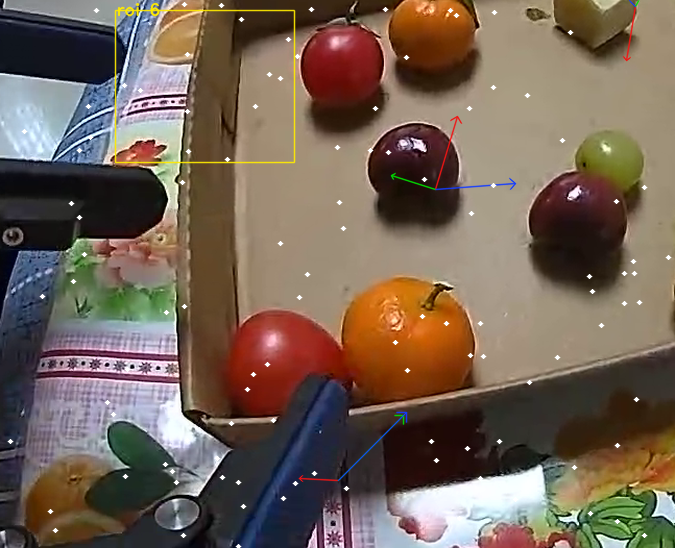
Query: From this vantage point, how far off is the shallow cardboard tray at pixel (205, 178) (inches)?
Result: 8.2
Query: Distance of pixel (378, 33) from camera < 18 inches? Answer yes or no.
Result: Yes
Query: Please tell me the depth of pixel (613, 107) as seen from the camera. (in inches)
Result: 8.8
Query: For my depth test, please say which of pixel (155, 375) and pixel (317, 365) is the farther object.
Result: pixel (155, 375)
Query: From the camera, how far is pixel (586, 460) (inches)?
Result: 6.5
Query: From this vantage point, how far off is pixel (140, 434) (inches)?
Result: 7.6
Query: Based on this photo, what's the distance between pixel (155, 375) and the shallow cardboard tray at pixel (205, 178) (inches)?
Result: 2.6
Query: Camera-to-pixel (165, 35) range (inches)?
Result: 12.1
